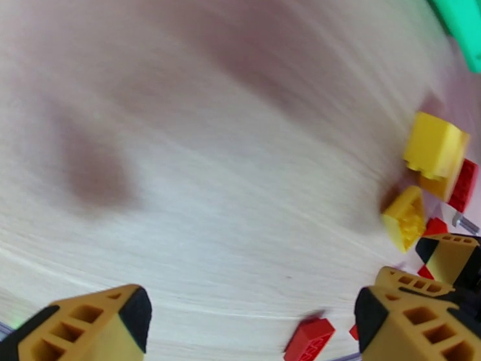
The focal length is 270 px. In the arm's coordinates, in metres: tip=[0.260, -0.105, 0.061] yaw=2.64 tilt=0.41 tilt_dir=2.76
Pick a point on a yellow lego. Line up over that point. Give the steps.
Yellow lego: pixel (403, 218)
Where the gripper would land: (210, 222)
Offset right in the image ≈ 0.141 m
Offset up in the image ≈ -0.026 m
Image right, in the arm's axes = (cos(yaw), sin(yaw)) = (cos(2.64), sin(2.64)) = (-0.877, 0.481)
Image up, in the arm's axes = (-sin(yaw), cos(yaw)) = (-0.481, -0.877)
Move = offset right · image right + offset up · image up = 0.141 · (-0.877, 0.481) + (-0.026) · (-0.481, -0.877) = (-0.111, 0.091) m
Target = tip + move = (0.260, -0.105) + (-0.111, 0.091) = (0.149, -0.014) m
Length of the move = √((-0.111)² + 0.091²) = 0.144 m
Lined up already (within 0.02 m)? 0.144 ≥ 0.02, so no
